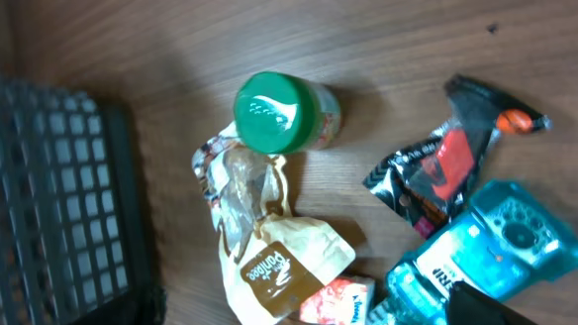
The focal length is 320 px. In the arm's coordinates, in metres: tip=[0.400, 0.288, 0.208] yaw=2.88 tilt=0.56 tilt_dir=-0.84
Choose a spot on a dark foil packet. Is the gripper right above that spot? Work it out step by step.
Dark foil packet: pixel (422, 179)
Spot straight below the gripper: (418, 192)
Error right in the picture ≈ 0.003 m
Error up in the picture ≈ 0.011 m
Picture right, in the arm's axes = (cos(yaw), sin(yaw)) = (cos(2.88), sin(2.88)) = (-0.966, 0.259)
Picture up, in the arm's axes = (-sin(yaw), cos(yaw)) = (-0.259, -0.966)
Move = error right * picture right + error up * picture up = 0.003 * (-0.966, 0.259) + 0.011 * (-0.259, -0.966) = (-0.006, -0.010) m
Goal = tip + move = (0.400, 0.288) + (-0.006, -0.010) = (0.394, 0.278) m
Distance to move = sqrt((-0.006)^2 + (-0.010)^2) = 0.012 m
Lined up (within 0.02 m)? 0.012 < 0.02, so yes
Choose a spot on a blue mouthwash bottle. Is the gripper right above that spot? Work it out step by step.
Blue mouthwash bottle: pixel (505, 247)
Spot straight below the gripper: (418, 192)
Error right in the picture ≈ 0.065 m
Error up in the picture ≈ -0.030 m
Picture right, in the arm's axes = (cos(yaw), sin(yaw)) = (cos(2.88), sin(2.88)) = (-0.966, 0.259)
Picture up, in the arm's axes = (-sin(yaw), cos(yaw)) = (-0.259, -0.966)
Move = error right * picture right + error up * picture up = 0.065 * (-0.966, 0.259) + (-0.030) * (-0.259, -0.966) = (-0.055, 0.046) m
Goal = tip + move = (0.400, 0.288) + (-0.055, 0.046) = (0.345, 0.334) m
Distance to move = sqrt((-0.055)^2 + 0.046^2) = 0.072 m
Lined up (within 0.02 m)? 0.072 >= 0.02, so no
